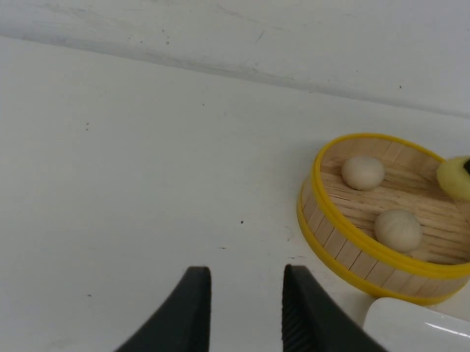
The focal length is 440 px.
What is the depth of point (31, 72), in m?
0.629
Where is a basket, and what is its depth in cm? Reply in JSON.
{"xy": [418, 276], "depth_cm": 44.7}
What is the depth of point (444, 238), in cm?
51.5
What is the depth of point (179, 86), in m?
0.685
